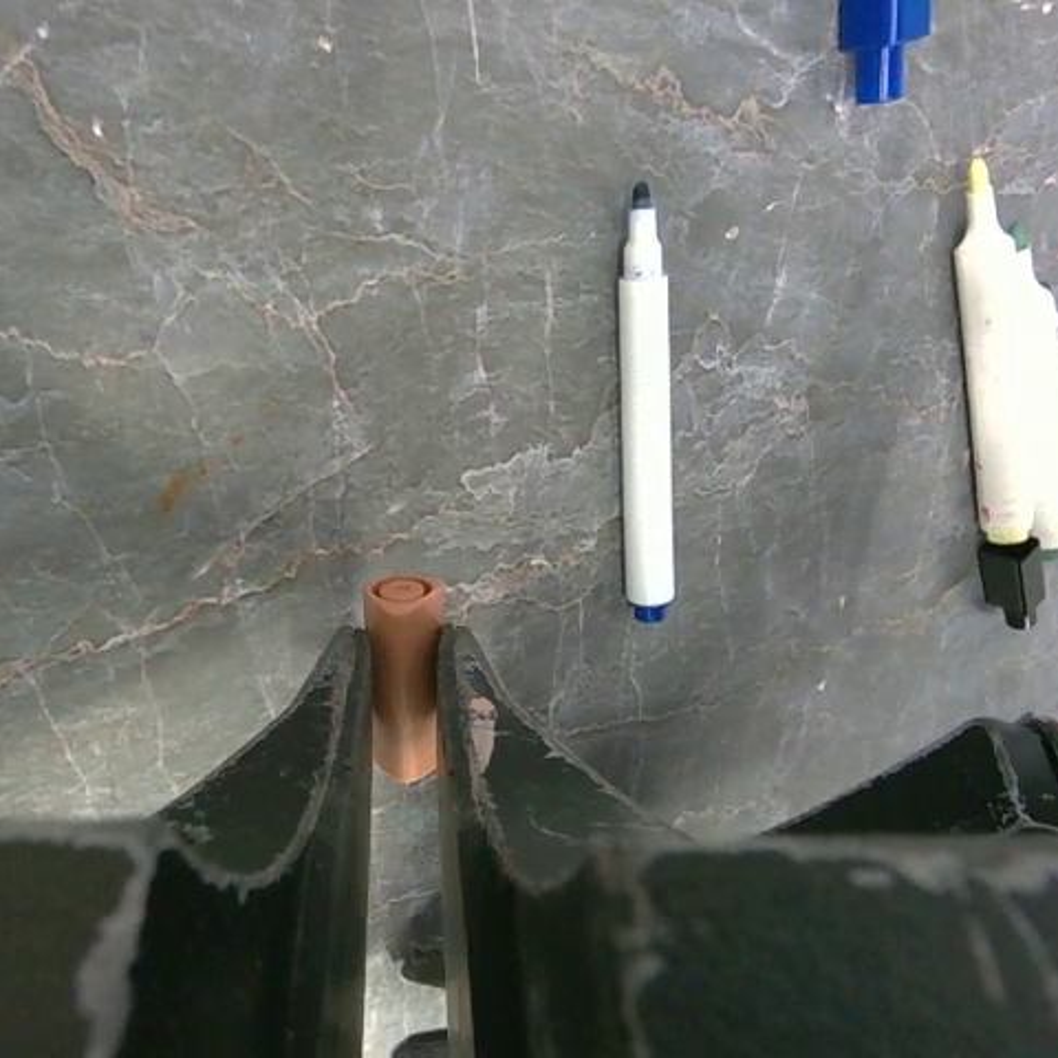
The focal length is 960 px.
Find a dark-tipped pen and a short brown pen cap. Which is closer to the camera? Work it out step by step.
Dark-tipped pen: pixel (646, 417), depth ≈ 18.3 cm
Short brown pen cap: pixel (404, 640), depth ≈ 13.9 cm
Compare the depths: 13.9 < 18.3
Closer: short brown pen cap
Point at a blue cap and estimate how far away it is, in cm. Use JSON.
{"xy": [878, 42], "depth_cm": 18.6}
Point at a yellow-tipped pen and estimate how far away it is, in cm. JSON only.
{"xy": [1015, 378], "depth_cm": 25.1}
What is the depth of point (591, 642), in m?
0.20
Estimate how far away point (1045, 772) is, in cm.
15.0
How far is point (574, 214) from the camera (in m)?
0.17
